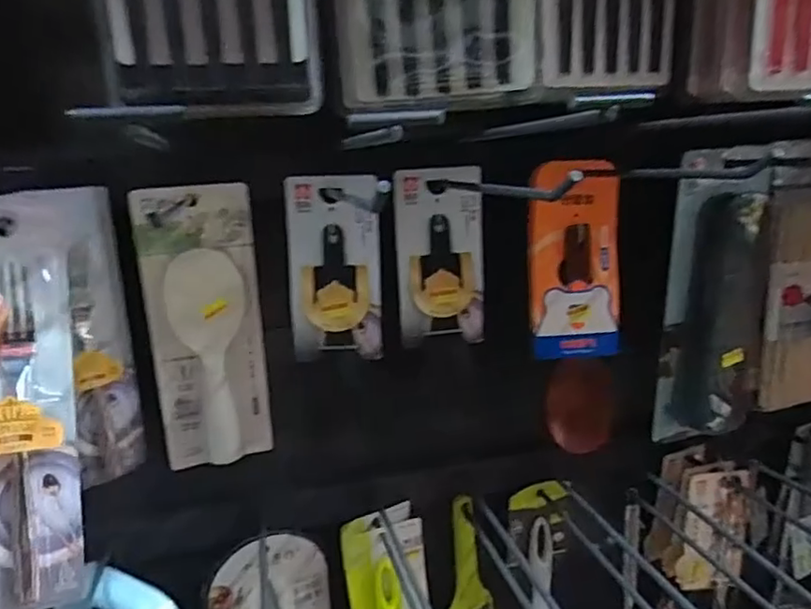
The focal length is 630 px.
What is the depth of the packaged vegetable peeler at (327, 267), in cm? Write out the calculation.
Opposite edges: (331, 175), (334, 350)
True span ≈ 14.7 cm
Span in pixels = √((334 − 331)² + (350 − 175)²) = 175 px
Depth = focal length × true span ÷ span in pixels = 630 × 14.7 ÷ 175 = 52.9 cm
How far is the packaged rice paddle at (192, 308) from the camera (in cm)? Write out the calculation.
Opposite edges: (187, 185), (219, 465)
True span ≈ 25.2 cm
Span in pixels = √((219 − 187)² + (465 − 185)²) = 282 px
Depth = focal length × true span ÷ span in pixels = 630 × 25.2 ÷ 282 = 56.3 cm
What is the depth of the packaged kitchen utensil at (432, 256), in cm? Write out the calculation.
Opposite edges: (460, 166), (468, 342)
True span ≈ 15.5 cm
Span in pixels = √((468 − 460)² + (342 − 166)²) = 176 px
Depth = focal length × true span ÷ span in pixels = 630 × 15.5 ÷ 176 = 55.5 cm
